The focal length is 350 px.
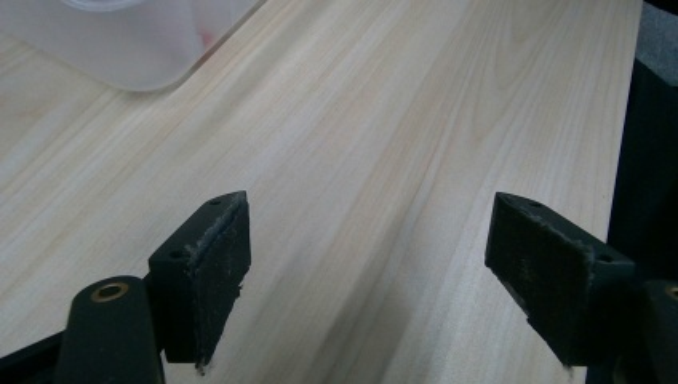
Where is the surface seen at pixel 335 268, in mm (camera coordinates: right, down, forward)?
(-2, 29, 133)

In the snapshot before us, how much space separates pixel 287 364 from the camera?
0.384 feet

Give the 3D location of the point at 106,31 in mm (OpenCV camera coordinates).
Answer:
(-77, -53, 114)

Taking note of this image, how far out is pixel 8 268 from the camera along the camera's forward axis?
0.389ft

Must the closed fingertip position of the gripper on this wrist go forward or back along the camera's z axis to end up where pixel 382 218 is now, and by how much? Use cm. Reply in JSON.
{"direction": "forward", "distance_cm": 3.1}

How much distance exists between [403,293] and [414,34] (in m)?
0.144

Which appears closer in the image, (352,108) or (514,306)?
(514,306)

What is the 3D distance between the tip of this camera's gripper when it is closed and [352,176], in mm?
41

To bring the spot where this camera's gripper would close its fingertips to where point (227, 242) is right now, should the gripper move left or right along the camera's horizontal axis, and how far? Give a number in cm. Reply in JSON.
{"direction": "left", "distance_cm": 3.5}

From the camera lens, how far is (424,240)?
14.3cm

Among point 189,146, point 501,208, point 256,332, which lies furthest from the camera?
point 189,146

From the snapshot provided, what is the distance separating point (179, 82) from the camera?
16.1 centimetres

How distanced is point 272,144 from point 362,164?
0.133 ft

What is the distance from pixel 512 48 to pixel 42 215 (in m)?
0.242

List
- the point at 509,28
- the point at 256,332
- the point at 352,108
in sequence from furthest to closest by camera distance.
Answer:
1. the point at 509,28
2. the point at 352,108
3. the point at 256,332

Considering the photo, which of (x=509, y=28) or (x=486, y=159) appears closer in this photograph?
(x=486, y=159)

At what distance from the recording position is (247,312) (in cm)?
12.2

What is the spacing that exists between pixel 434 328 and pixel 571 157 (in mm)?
114

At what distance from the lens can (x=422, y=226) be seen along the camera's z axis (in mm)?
146

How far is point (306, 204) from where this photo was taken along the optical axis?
14.3 centimetres

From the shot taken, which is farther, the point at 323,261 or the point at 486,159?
the point at 486,159

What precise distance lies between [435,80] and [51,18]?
0.162m

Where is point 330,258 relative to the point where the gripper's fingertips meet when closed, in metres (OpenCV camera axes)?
(-0.013, 0.018, 0.021)

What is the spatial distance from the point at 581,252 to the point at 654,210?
0.826ft

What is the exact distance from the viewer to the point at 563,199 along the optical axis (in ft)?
0.526

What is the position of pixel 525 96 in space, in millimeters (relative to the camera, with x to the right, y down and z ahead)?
(100, -52, 186)

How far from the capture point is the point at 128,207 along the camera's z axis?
0.436 feet
